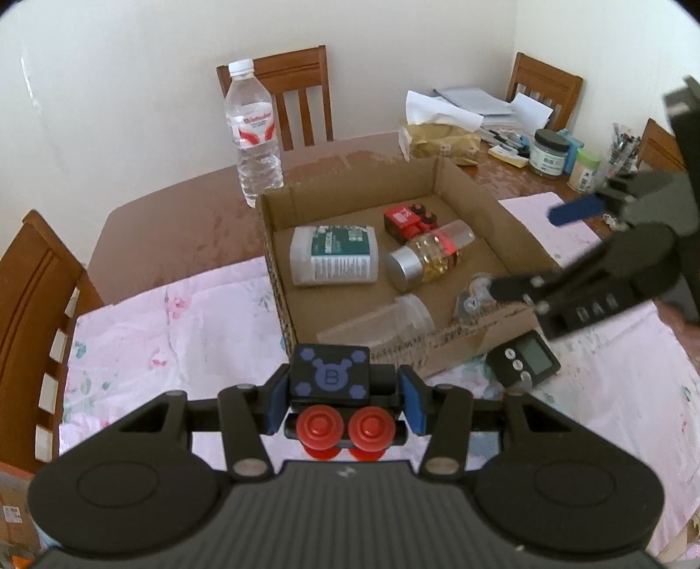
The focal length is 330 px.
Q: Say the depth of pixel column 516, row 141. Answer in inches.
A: ~22.2 in.
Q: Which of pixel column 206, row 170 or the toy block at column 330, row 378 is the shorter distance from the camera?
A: The toy block at column 330, row 378.
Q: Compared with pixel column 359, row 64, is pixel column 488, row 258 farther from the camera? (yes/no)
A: No.
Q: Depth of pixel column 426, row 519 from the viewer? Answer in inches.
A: ~1.7 in.
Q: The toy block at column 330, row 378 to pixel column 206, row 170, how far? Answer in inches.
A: ~49.9 in.
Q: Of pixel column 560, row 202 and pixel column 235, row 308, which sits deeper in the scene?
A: Pixel column 560, row 202.
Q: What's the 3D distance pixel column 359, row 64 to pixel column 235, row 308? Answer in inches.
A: ~45.4 in.
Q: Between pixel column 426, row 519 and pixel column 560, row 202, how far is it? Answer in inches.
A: ~22.3 in.
